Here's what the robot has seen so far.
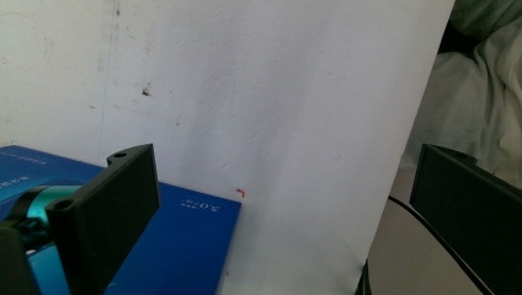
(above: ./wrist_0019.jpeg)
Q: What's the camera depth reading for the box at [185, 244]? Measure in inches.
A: About 7.5 inches
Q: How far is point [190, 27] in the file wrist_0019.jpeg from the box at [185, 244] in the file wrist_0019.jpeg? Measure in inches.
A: About 7.5 inches
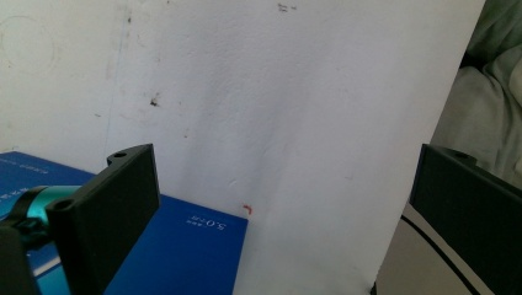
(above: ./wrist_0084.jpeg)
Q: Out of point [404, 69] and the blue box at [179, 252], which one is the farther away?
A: Point [404, 69]
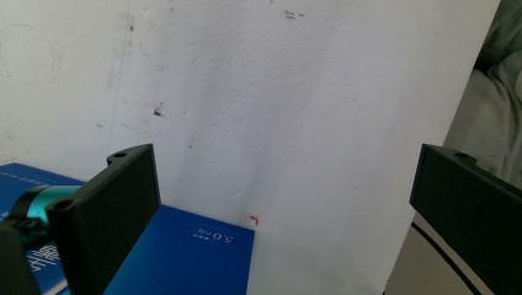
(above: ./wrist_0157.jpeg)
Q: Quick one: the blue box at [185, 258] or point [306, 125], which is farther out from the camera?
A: Point [306, 125]
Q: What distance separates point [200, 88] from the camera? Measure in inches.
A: About 9.4 inches
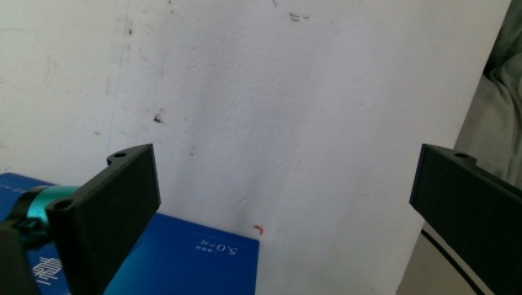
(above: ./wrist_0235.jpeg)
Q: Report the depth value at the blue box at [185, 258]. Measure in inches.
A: About 7.9 inches
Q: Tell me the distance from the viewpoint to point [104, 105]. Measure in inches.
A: About 9.3 inches
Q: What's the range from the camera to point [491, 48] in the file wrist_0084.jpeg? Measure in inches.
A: About 15.3 inches
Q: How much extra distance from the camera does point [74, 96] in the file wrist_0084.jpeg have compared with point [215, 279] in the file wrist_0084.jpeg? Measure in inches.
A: About 3.0 inches
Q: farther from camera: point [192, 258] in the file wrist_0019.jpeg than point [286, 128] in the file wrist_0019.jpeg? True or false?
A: False
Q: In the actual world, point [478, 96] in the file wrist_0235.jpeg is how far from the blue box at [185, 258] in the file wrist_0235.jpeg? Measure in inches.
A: About 16.4 inches
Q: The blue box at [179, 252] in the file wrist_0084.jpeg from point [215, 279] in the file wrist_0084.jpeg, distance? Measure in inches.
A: About 1.4 inches
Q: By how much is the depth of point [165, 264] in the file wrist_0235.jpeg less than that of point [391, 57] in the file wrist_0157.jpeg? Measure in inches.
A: 1.5 inches
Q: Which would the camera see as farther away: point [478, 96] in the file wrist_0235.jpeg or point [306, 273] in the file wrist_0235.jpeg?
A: Point [478, 96] in the file wrist_0235.jpeg
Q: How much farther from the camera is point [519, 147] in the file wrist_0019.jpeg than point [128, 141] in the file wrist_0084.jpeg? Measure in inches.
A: 2.8 inches
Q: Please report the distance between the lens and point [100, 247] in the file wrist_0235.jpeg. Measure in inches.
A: About 2.6 inches
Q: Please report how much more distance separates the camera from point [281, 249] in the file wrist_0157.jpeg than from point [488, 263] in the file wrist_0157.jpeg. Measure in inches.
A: About 7.6 inches
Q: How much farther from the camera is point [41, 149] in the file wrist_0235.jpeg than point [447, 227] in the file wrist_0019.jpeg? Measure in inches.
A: 6.4 inches
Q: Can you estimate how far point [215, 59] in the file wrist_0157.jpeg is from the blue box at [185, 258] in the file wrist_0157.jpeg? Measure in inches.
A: About 6.5 inches
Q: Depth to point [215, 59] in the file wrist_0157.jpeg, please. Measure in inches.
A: About 9.2 inches
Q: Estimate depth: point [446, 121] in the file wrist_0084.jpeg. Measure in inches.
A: About 14.0 inches
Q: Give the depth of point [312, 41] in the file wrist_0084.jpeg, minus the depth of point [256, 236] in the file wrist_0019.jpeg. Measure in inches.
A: -1.9 inches
